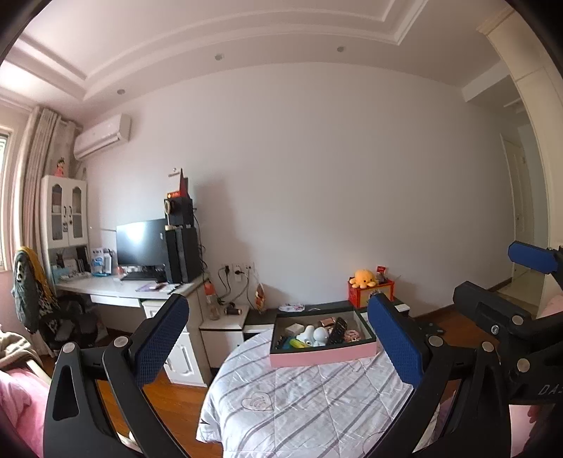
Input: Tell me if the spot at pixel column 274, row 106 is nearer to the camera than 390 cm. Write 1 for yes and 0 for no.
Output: 1
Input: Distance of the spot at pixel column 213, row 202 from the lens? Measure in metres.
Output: 1.642 m
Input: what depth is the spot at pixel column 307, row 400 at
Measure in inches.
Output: 13.5 in
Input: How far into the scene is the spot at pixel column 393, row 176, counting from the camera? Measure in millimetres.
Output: 1620 mm
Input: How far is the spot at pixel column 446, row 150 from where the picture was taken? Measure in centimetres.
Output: 160.2 cm
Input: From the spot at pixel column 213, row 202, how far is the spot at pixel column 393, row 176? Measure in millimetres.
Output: 1511 mm
